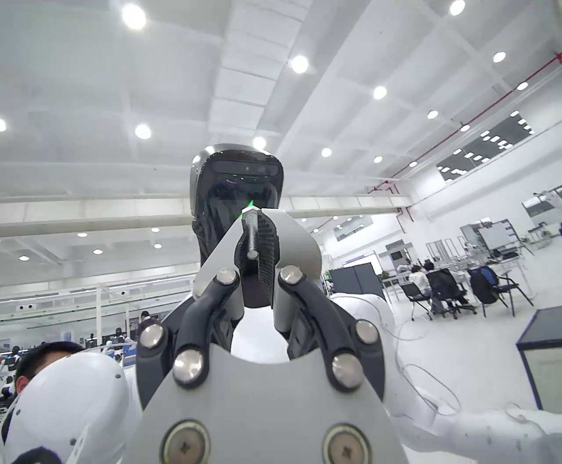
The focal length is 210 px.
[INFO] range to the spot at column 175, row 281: 5.5m.
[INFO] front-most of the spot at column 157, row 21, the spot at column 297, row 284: The spot at column 297, row 284.
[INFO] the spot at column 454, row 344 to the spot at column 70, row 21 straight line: 5.8m.
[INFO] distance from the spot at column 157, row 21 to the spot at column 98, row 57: 0.8m.
